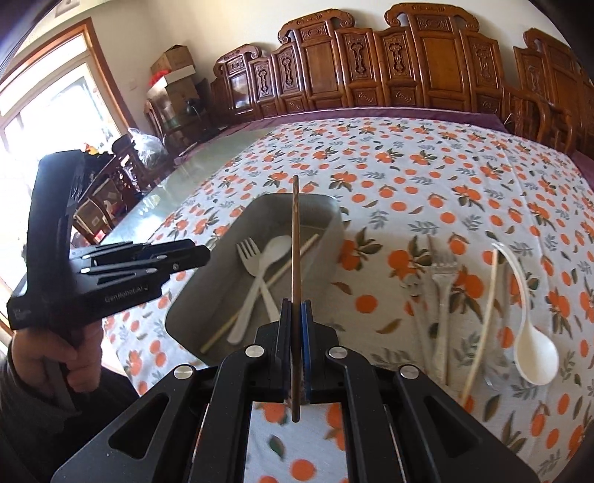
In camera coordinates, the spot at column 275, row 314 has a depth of 22.2 centimetres.
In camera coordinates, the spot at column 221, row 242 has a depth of 25.6 centimetres.
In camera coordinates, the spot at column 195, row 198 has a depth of 50.2 centimetres.
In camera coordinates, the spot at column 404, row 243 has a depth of 24.0 centimetres.
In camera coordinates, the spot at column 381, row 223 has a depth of 27.2 centimetres.
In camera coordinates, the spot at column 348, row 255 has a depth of 25.4 centimetres.
